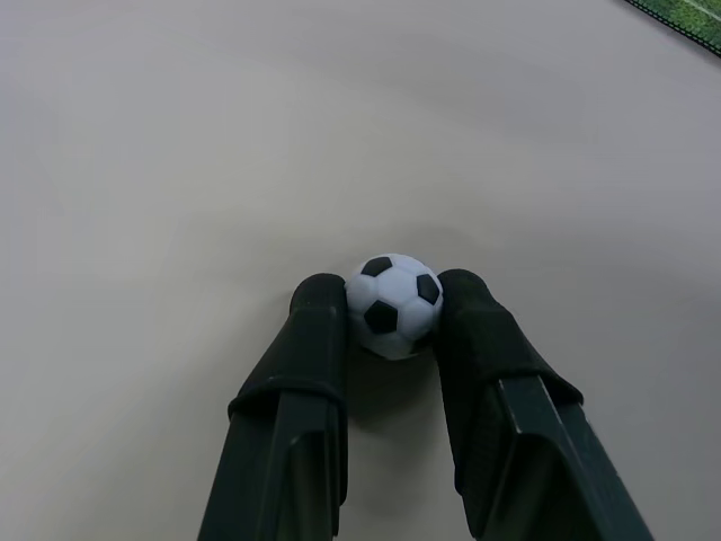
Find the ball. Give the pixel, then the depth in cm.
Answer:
[392, 304], 8.2 cm

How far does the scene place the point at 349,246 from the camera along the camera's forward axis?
119 millimetres

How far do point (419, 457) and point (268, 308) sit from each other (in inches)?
1.92

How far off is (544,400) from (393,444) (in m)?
0.040

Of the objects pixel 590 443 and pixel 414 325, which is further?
pixel 414 325

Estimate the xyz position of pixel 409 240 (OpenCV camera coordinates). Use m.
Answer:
(0.014, -0.009, 0.121)

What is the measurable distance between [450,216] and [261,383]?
0.263ft

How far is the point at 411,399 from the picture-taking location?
98mm

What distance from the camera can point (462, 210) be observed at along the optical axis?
126 millimetres

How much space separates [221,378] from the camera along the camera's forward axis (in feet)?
0.330

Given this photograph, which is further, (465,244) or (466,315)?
(465,244)

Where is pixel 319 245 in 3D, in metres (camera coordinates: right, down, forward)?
(-0.011, -0.007, 0.118)

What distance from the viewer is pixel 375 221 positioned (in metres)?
0.123

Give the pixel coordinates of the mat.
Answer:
[683,15]

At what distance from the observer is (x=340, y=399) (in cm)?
6.2

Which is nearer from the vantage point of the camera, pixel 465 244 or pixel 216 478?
pixel 216 478

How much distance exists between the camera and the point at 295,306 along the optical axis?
0.083m

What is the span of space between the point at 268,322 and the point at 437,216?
55mm

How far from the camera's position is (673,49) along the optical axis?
161 millimetres
